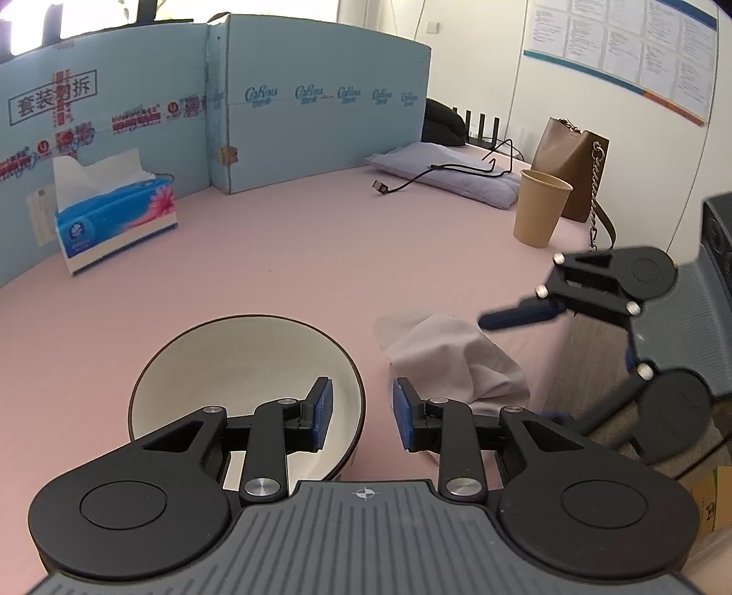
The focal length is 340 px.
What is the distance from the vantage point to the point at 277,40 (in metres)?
0.37

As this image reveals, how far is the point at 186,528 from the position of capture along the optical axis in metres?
0.04

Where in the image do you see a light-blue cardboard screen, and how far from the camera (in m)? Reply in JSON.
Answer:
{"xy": [320, 113], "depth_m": 0.502}

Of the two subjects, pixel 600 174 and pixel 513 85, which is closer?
pixel 600 174

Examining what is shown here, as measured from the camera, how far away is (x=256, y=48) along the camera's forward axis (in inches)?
14.13

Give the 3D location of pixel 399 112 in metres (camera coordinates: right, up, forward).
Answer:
(0.072, 0.403, 0.625)

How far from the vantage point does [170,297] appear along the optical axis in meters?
0.27

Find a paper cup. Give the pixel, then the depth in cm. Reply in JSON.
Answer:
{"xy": [540, 207], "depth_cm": 39.1}

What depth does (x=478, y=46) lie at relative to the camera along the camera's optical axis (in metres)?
1.59

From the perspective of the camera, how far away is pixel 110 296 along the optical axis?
261 mm

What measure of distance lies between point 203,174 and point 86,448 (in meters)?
0.45

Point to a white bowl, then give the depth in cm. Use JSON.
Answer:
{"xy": [228, 366], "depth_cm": 17.8}

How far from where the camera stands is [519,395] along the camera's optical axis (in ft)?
0.66

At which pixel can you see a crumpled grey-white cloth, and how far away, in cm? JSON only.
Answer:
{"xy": [454, 357], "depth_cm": 19.3}

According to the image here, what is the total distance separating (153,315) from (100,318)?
0.188 ft

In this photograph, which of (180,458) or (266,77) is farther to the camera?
(266,77)

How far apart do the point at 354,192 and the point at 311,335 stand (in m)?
0.38

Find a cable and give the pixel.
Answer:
[464, 169]

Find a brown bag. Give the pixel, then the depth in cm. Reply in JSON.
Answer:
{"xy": [572, 169], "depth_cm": 50.1}

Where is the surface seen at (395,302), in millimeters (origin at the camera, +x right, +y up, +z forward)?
(26, 4, 296)

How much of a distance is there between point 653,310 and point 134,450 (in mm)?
231

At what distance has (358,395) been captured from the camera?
0.15 m

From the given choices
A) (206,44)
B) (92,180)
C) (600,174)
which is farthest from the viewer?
(600,174)
